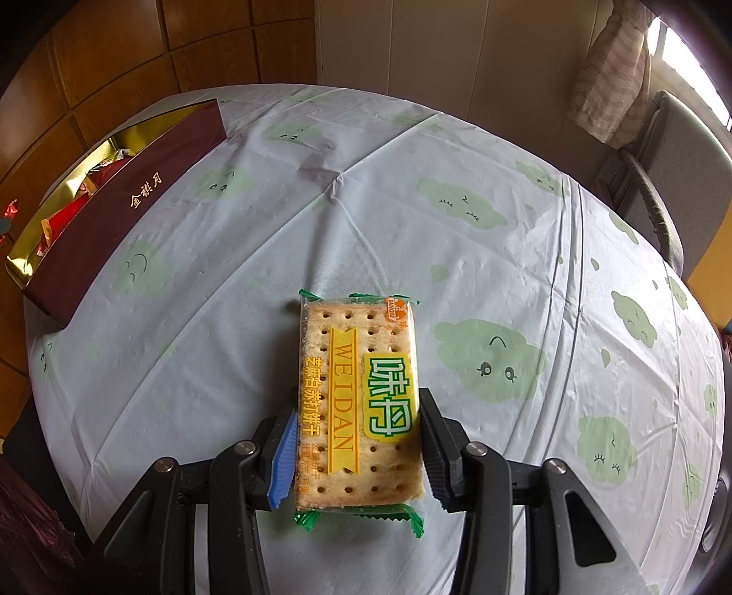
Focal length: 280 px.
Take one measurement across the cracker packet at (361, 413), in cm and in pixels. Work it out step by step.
Real size ≈ 4.5 cm
Opposite edges: (299, 412), (418, 415)
Apparent size = √((418 − 299)² + (415 − 412)²) = 119 px
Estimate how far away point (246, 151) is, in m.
0.223
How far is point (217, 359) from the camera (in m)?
0.127
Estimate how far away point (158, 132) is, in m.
0.250
